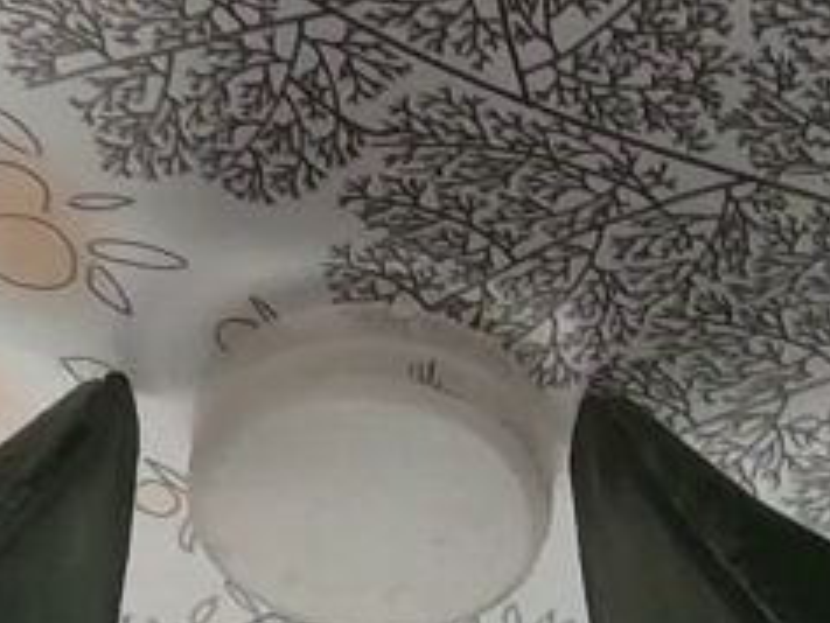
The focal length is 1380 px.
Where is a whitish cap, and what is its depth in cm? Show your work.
Pixel: (369, 474)
Endpoints: (189, 451), (551, 489)
Apparent span = √((551 − 189)² + (489 − 451)²) = 364 px
True span ≈ 3.6 cm
Distance from the camera = focal length × true span / apparent span = 1380 × 3.6 / 364 = 13.6 cm
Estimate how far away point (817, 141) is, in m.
0.128
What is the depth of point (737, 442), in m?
0.151
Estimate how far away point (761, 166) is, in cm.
13.0
